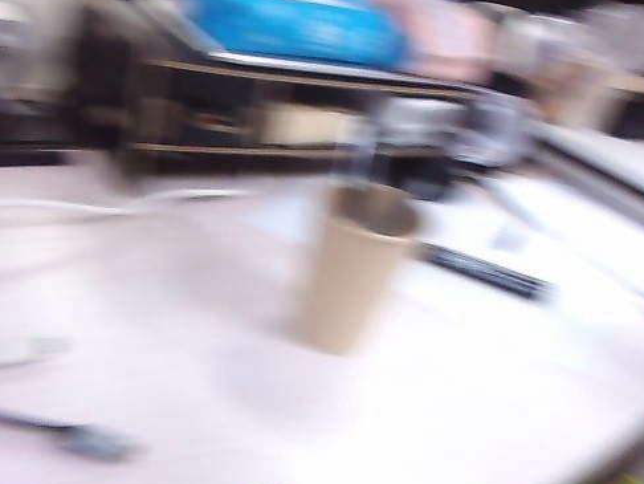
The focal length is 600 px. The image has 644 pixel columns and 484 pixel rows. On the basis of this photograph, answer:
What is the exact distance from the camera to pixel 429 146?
67.7cm

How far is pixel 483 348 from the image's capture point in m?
0.427

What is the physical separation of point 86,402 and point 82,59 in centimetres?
34.8

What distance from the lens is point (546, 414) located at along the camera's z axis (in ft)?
1.241

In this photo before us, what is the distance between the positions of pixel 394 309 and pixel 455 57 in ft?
0.956

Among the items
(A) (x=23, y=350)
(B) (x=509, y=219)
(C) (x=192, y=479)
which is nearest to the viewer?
(C) (x=192, y=479)

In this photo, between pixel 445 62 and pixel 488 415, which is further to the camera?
pixel 445 62

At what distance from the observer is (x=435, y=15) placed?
0.600 metres

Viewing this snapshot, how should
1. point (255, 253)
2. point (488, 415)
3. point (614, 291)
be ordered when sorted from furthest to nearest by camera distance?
point (614, 291) > point (255, 253) > point (488, 415)

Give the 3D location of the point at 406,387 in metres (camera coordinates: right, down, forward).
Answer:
(0.052, 0.090, 0.365)

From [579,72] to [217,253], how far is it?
61.6cm

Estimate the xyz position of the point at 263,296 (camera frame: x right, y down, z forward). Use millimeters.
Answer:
(-41, 37, 412)

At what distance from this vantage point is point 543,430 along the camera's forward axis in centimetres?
36.4

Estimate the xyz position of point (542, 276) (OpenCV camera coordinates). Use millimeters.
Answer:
(205, 32, 558)

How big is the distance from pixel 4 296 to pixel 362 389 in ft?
0.698

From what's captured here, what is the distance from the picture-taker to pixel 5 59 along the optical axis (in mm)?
570

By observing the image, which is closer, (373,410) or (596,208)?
(373,410)

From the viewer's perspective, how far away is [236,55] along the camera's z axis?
0.481 m

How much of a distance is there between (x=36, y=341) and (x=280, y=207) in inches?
10.49

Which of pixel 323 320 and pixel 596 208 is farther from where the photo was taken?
pixel 596 208

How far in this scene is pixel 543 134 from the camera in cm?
85.8

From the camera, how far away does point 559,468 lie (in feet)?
1.110

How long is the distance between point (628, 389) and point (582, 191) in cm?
45.2
